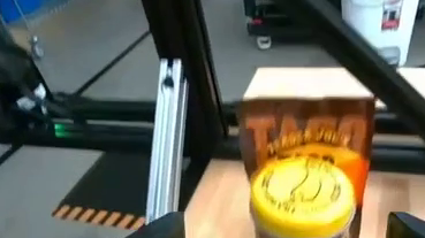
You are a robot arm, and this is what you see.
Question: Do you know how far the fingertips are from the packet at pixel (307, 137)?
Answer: around 4.6in

